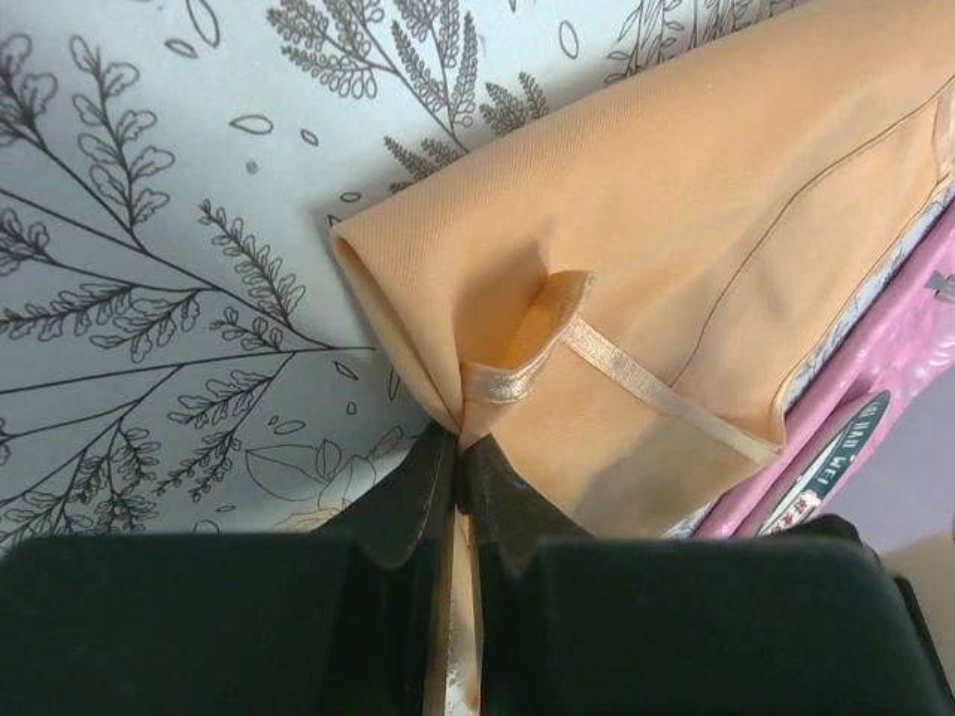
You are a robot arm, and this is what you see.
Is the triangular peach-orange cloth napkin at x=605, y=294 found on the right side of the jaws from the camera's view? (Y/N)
Y

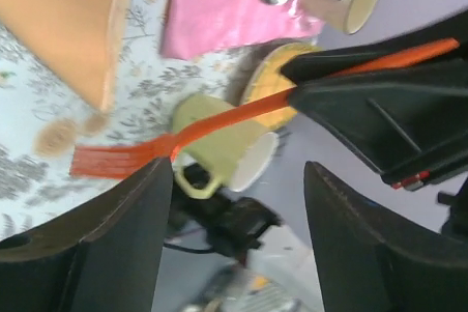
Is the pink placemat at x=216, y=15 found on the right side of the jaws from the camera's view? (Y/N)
N

